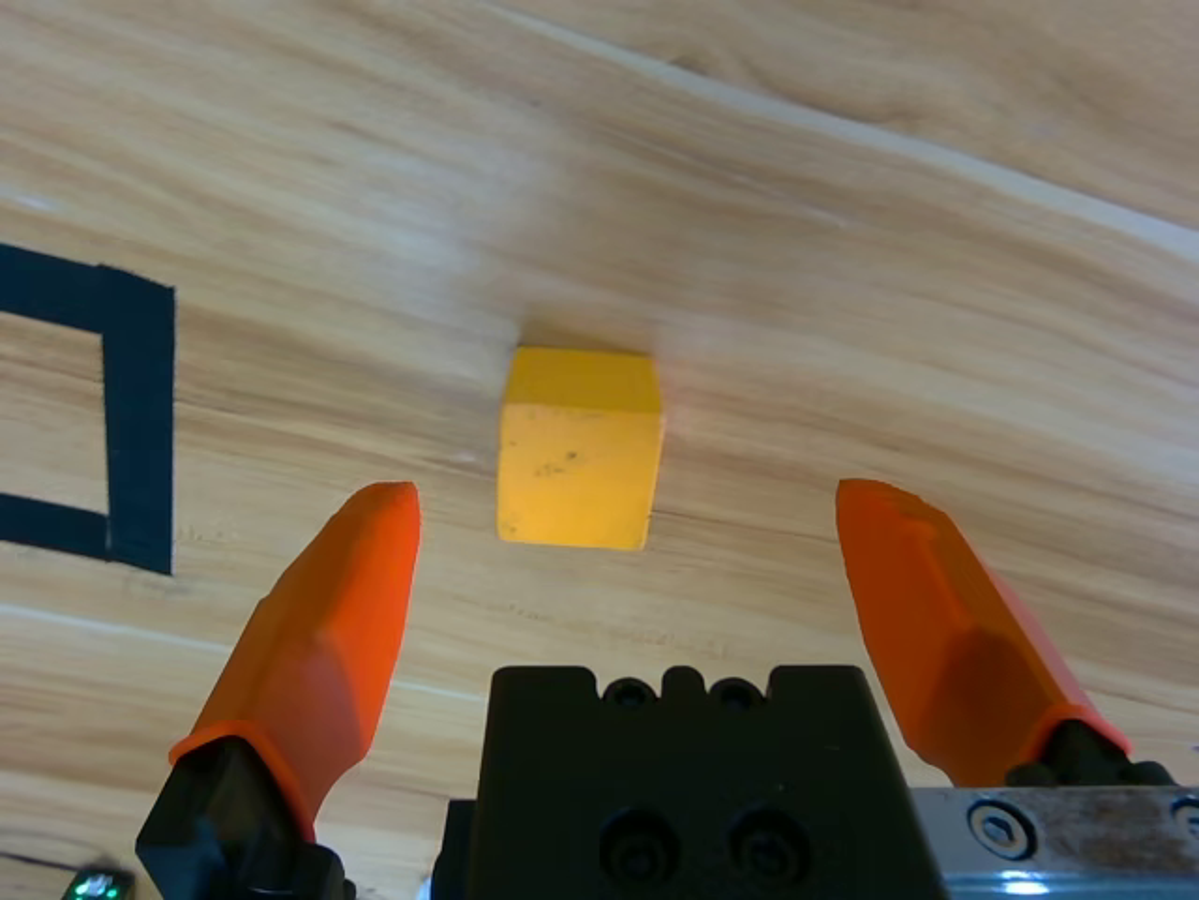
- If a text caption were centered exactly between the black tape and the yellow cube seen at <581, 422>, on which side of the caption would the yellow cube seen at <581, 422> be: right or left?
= right
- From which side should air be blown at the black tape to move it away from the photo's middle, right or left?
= right
